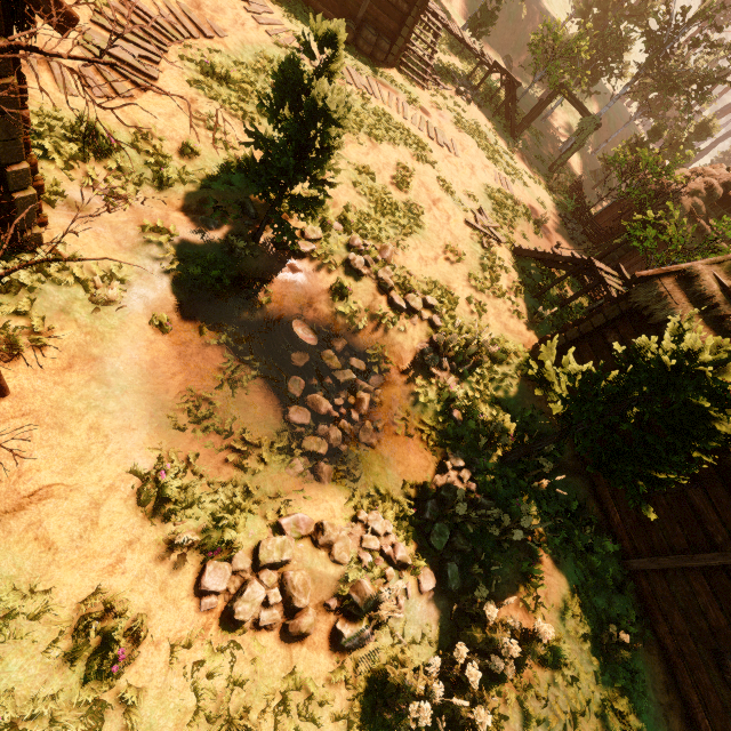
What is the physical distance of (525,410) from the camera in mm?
10031

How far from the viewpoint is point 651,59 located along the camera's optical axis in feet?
85.8

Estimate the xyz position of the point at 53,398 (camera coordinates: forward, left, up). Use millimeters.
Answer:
(5223, 4464, -465)

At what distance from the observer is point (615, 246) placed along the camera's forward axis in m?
15.8

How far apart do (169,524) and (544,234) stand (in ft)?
63.2

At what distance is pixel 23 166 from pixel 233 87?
763cm

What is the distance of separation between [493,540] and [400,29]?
66.9 feet

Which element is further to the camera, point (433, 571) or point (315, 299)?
point (315, 299)

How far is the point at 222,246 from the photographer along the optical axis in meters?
8.02

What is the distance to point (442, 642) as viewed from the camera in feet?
21.7

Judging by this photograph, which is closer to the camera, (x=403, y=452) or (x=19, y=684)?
(x=19, y=684)

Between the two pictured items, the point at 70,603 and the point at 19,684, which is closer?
the point at 19,684

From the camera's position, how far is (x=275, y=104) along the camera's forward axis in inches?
305

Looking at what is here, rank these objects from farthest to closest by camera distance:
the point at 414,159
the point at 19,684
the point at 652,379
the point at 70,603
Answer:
the point at 414,159
the point at 652,379
the point at 70,603
the point at 19,684

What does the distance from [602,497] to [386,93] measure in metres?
16.9

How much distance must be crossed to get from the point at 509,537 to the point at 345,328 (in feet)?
20.3

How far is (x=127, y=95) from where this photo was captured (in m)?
8.12

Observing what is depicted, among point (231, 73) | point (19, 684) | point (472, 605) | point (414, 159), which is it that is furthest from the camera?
point (414, 159)

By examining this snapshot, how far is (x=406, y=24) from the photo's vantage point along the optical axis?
52.2 ft

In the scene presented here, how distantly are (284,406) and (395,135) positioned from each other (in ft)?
38.3

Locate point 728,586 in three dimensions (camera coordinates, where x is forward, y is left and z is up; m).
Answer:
(7.27, -7.21, -4.40)

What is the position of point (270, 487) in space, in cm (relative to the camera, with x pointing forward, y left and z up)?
(656, 171, -218)

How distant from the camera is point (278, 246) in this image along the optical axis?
347 inches
